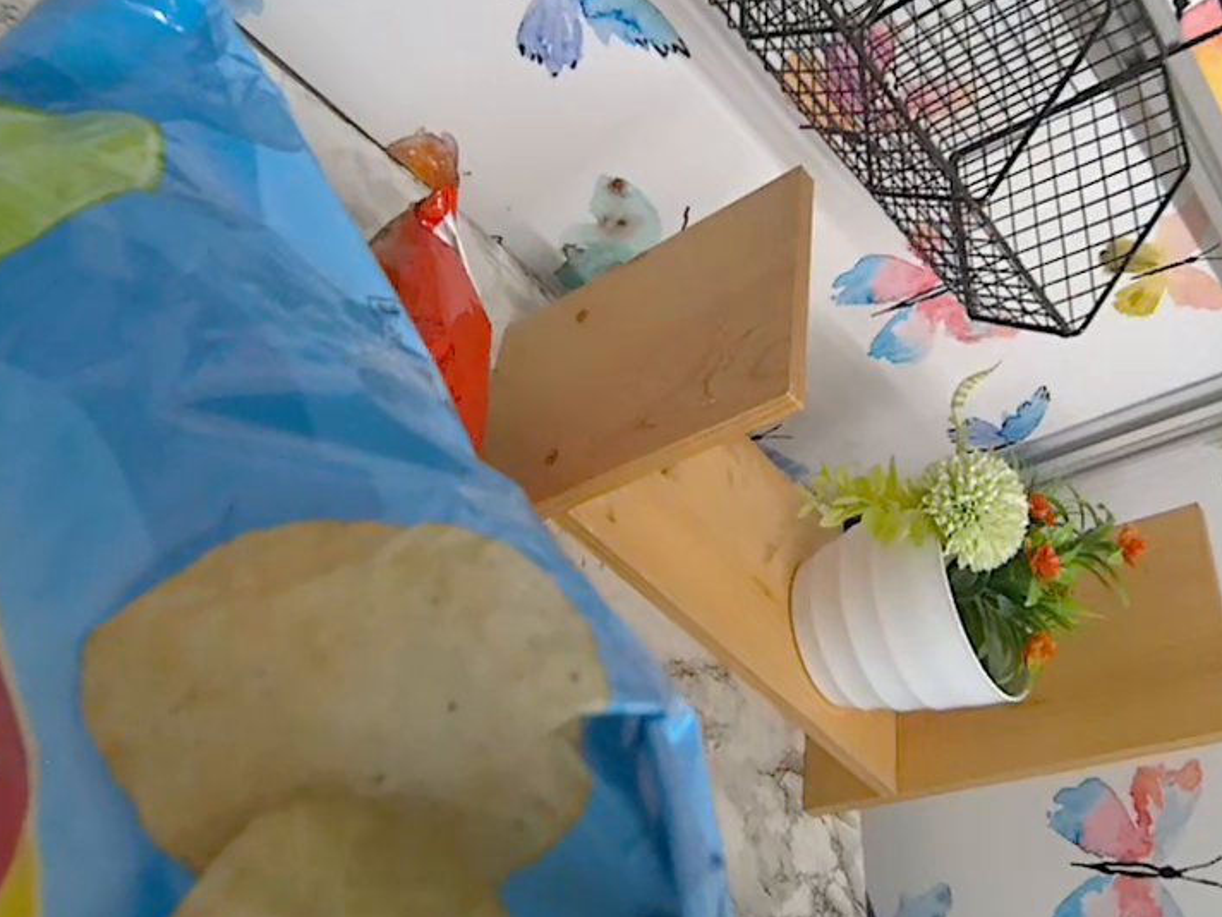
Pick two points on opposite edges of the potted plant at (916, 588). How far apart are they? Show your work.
Actual size ≈ 18.0 cm
Edge pixels: (815, 684), (1030, 482)
Size in pixels = √((1030 − 815)² + (684 − 482)²) = 295 px
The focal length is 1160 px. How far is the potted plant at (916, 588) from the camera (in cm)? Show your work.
Distance from the camera = focal length × actual size ÷ size in pixels = 1160 × 18.0 ÷ 295 = 70.8 cm
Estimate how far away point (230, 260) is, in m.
0.15
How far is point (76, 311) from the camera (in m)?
0.14
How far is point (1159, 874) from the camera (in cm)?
79.1
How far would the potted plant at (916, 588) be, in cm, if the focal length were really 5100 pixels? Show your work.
Distance from the camera = focal length × actual size ÷ size in pixels = 5100 × 18.0 ÷ 295 = 311.2 cm
